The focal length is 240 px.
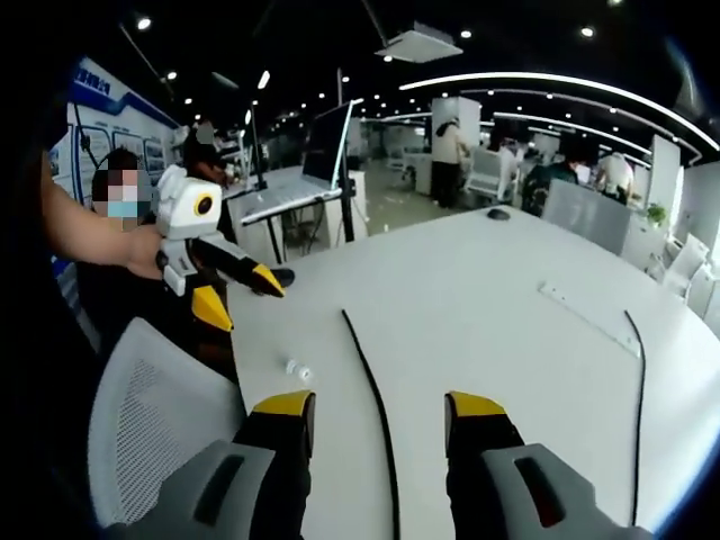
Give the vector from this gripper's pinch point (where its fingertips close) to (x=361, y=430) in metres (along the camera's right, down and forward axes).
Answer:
(-0.014, 0.111, 0.107)

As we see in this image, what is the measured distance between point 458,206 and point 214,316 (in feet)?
11.722

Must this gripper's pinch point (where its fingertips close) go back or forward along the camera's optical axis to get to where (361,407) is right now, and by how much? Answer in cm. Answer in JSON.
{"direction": "forward", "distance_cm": 13.4}

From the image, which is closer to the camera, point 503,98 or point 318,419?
point 318,419

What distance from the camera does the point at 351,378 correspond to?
29.8 cm

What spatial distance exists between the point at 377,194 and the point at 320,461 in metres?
4.314

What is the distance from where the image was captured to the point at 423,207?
3.505 metres

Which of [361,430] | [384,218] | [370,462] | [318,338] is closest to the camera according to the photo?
[370,462]

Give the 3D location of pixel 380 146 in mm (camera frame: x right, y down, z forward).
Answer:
(229, -2937, 4701)

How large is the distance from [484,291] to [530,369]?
199 mm

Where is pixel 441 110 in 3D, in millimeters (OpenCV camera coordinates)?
(1542, -3659, 4057)

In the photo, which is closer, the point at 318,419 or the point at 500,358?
the point at 318,419

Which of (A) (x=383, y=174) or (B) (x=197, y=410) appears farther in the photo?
(A) (x=383, y=174)

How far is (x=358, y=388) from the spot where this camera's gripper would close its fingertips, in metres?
0.178

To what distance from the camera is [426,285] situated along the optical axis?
47.2cm

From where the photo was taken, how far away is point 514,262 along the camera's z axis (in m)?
0.535

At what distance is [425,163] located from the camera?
3721 mm

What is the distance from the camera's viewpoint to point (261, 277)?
0.767 feet

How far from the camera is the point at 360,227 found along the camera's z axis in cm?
223.4

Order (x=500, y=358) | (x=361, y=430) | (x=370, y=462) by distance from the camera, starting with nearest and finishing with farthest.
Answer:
(x=370, y=462)
(x=361, y=430)
(x=500, y=358)

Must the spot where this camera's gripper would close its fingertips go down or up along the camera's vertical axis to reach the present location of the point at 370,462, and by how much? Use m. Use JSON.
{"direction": "down", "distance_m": 0.133}

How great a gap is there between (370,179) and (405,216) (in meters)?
2.065

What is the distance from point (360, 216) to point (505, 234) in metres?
1.680

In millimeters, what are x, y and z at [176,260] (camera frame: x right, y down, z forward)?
(-209, -20, 192)

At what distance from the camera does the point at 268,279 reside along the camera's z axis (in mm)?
234

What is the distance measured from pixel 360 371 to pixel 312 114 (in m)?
5.169

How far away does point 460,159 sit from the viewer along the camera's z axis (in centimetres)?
297.0
